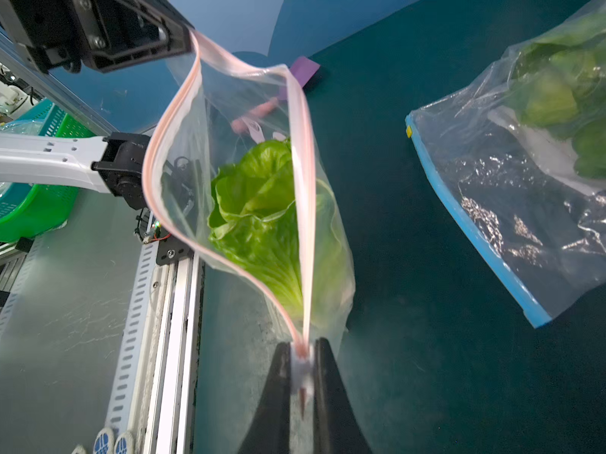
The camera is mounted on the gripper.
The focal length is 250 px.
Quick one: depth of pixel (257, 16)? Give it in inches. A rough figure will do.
20

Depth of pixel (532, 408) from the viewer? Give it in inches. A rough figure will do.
9

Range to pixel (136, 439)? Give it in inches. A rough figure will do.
12

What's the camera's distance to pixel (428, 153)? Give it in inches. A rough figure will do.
12

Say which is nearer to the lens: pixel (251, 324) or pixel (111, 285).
pixel (251, 324)

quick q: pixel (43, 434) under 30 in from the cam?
yes

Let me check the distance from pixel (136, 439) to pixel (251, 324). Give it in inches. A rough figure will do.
7

